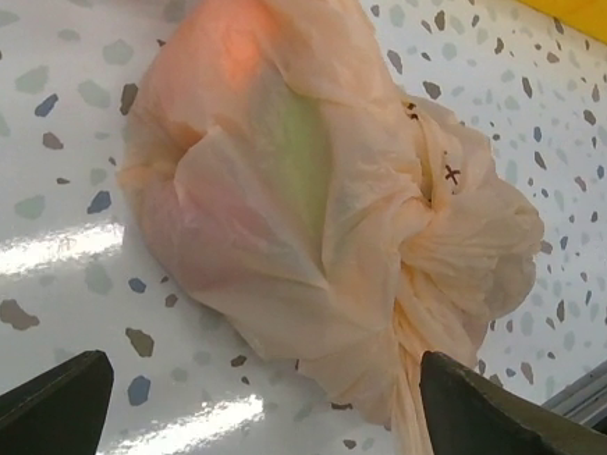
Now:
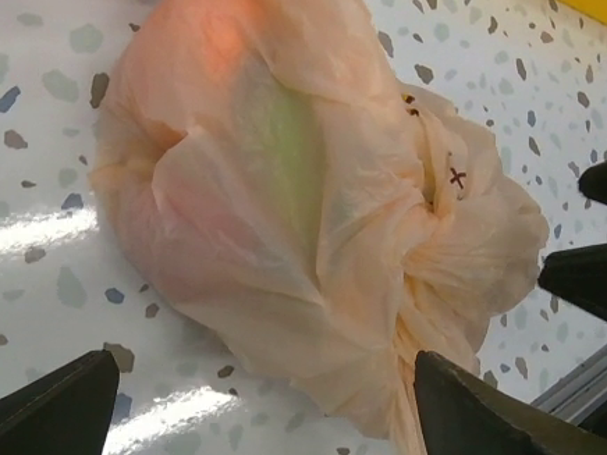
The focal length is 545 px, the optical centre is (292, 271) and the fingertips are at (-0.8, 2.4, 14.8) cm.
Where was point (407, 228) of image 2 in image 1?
[404, 218]
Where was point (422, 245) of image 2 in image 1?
[418, 234]
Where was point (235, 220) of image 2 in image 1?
[249, 211]
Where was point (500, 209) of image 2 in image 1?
[493, 204]
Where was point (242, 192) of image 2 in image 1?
[256, 185]
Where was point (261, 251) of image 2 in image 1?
[271, 239]
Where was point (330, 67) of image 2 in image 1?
[336, 73]
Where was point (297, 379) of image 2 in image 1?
[304, 361]
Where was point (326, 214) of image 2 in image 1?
[331, 206]
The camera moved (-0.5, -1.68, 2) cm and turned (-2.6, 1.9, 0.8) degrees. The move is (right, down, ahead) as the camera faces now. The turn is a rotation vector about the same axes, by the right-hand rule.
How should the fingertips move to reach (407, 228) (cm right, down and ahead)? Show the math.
Same point in image 1: (404, 218)
Lens distortion: small
Without the rotation = (404, 218) rotated by (2.6, -1.9, -0.8) degrees = (385, 192)
Disparity in y = 192 - 228 = -36 px
Pixels from centre = 192 - 271 = -79 px
Depth = (focal length * move down - pixels from centre * move ahead) / disparity = (545 * (-1.68) - (-79) * 2) / (-36) = (-915.6 - (-158)) / (-36) = -757.6 / (-36) = 21.0 cm
Right of the camera = (x - centre x) * depth / focal length = (407 - 292) * 21.0 / 545 = 4.4 cm
Down from the camera = (y - centre y) * depth / focal length = (228 - 271) * 21.0 / 545 = -1.7 cm
Offset = (right, down, depth) - fingertips = (4.4, -1.7, 21.0) - (-0.8, 2.4, 14.8) = (5.2, -4.1, 6.2) cm
Between the fingers? no
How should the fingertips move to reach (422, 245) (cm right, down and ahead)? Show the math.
Same point in image 1: (418, 234)
Lens distortion: small
Without the rotation = (418, 234) rotated by (2.6, -1.9, -0.8) degrees = (399, 208)
Disparity in y = 208 - 245 = -37 px
Pixels from centre = 208 - 271 = -63 px
Depth = (focal length * move down - pixels from centre * move ahead) / disparity = (545 * (-1.68) - (-63) * 2) / (-37) = (-915.6 - (-126)) / (-37) = -789.6 / (-37) = 21.3 cm
Right of the camera = (x - centre x) * depth / focal length = (422 - 292) * 21.3 / 545 = 5.1 cm
Down from the camera = (y - centre y) * depth / focal length = (245 - 271) * 21.3 / 545 = -1.0 cm
Offset = (right, down, depth) - fingertips = (5.1, -1.0, 21.3) - (-0.8, 2.4, 14.8) = (5.9, -3.4, 6.5) cm
Between the fingers? no
